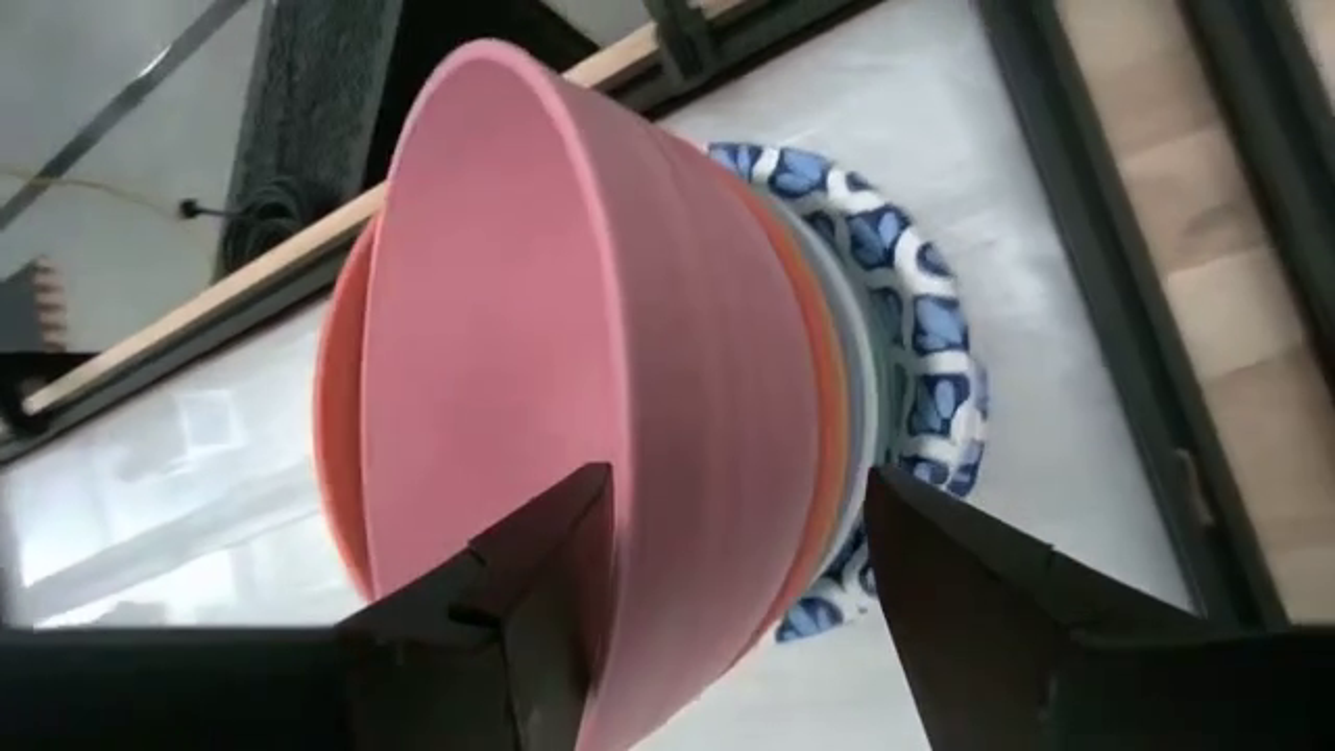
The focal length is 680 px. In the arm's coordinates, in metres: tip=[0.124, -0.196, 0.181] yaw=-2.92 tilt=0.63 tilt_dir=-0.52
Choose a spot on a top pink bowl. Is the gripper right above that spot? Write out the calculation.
Top pink bowl: at (541, 313)
Spot straight below the gripper: (745, 498)
Offset right in the picture ~ -0.088 m
Offset up in the picture ~ 0.043 m
Picture right, in the arm's axes = (cos(yaw), sin(yaw)) = (cos(-2.92), sin(-2.92)) = (-0.976, -0.220)
Picture up, in the arm's axes = (-sin(yaw), cos(yaw)) = (0.220, -0.976)
Move = offset right * picture right + offset up * picture up = -0.088 * (-0.976, -0.220) + 0.043 * (0.220, -0.976) = (0.095, -0.023) m
Goal = tip + move = (0.124, -0.196) + (0.095, -0.023) = (0.219, -0.219) m
Distance to move = sqrt(0.095**2 + (-0.023)**2) = 0.098 m
Lined up (within 0.02 m)? 0.098 >= 0.02, so no
